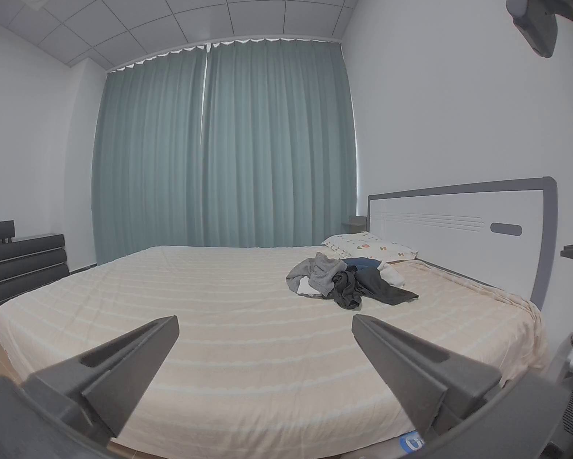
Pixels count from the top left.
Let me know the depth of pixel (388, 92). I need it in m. Roughly 1.23 m.
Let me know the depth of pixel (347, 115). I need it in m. Roughly 1.91 m.
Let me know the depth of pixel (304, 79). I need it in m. Roughly 1.82 m.
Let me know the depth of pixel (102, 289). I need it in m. Roughly 0.56 m.
